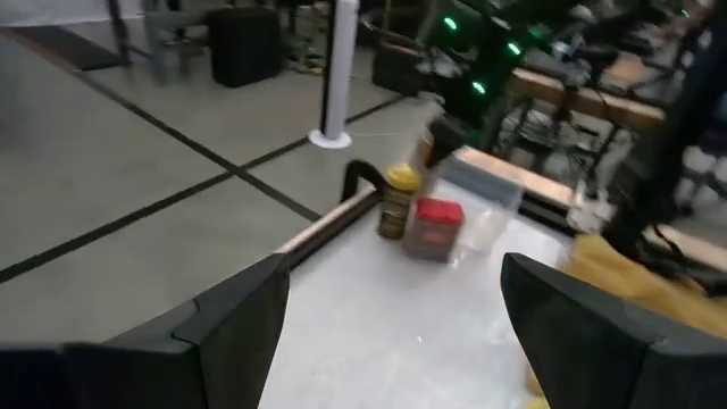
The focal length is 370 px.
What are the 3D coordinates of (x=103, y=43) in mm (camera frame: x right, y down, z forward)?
(-2764, -1731, 3840)

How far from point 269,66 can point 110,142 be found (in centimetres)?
173.7

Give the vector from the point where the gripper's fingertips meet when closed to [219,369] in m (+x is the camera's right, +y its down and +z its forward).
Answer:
(-0.036, 0.010, -0.045)

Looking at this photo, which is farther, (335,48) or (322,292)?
(335,48)

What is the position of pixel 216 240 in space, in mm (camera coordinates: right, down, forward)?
(-706, 154, 1734)

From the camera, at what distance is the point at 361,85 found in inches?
147.50

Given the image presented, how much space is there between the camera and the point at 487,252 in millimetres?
572

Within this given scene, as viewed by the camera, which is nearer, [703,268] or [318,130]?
[703,268]

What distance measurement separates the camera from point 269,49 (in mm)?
3472

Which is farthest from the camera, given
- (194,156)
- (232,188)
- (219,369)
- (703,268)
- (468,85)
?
(194,156)

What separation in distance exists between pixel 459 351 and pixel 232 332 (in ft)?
1.332

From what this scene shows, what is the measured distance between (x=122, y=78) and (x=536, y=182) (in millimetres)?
3585

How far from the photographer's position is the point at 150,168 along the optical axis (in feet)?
7.012

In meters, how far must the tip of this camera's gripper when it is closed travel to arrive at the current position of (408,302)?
0.381

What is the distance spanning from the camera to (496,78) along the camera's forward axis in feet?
1.479

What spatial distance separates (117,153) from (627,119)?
2.646 m

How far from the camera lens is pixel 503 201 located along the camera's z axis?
694 millimetres

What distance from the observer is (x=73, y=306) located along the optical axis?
134.9 centimetres

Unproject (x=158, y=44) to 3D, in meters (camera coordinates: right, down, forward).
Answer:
(-1.812, -1.423, 3.185)

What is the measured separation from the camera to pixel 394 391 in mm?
378

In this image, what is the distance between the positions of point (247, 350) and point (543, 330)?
67 millimetres

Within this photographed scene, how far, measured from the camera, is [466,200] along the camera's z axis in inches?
26.99

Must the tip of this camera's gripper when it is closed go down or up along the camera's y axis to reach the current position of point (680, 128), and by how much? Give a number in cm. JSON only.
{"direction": "up", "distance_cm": 12.5}

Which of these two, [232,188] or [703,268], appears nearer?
[703,268]

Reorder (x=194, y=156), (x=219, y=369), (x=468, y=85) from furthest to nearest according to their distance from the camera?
(x=194, y=156)
(x=468, y=85)
(x=219, y=369)

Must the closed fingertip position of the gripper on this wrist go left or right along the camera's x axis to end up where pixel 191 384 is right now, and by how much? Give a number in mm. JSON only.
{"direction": "left", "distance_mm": 37}

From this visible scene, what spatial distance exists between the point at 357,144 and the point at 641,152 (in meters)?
2.263
